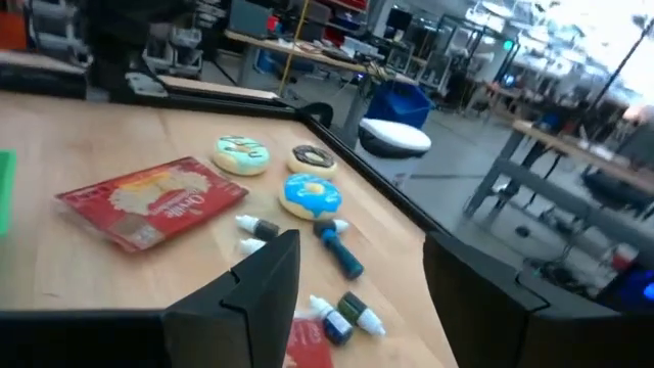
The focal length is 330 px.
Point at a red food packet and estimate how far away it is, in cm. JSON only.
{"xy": [148, 203], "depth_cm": 33.4}
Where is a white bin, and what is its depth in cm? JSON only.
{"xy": [393, 144], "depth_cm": 170.5}
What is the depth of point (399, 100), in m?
3.275
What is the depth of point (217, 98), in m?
0.656
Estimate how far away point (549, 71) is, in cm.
454.1
